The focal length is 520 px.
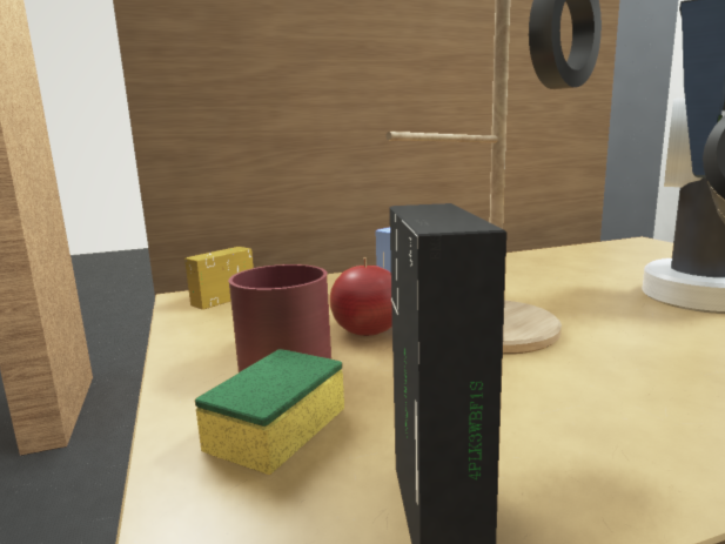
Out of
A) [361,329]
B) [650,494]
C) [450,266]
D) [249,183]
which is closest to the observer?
[450,266]

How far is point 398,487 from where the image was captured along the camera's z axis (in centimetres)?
31.0

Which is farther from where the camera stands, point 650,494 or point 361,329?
point 361,329

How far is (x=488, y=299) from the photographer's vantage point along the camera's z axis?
0.679ft

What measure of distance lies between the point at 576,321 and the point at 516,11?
64.8 cm

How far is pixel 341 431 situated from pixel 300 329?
0.329ft

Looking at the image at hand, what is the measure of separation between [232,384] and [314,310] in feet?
0.350

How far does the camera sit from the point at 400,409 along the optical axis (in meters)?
0.285

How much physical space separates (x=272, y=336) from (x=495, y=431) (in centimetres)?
24.9

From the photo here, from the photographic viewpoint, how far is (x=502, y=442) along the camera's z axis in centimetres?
35.2

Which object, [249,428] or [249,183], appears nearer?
[249,428]

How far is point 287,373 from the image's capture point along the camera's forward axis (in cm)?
37.5

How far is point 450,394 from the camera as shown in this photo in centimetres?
21.6

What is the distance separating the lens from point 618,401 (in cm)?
39.9

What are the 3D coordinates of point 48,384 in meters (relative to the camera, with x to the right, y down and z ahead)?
(-0.903, 0.325, 1.489)

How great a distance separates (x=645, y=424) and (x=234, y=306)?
0.330 metres

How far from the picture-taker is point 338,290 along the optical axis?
1.733 feet

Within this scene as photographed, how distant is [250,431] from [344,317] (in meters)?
0.217

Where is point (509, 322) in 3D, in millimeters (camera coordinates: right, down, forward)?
(152, 52, 535)

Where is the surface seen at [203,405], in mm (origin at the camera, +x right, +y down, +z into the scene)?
(-104, 87, 338)

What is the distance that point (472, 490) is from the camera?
0.228 m

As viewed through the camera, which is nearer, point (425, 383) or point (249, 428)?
point (425, 383)

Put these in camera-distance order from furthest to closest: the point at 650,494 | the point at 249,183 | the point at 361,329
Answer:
1. the point at 249,183
2. the point at 361,329
3. the point at 650,494
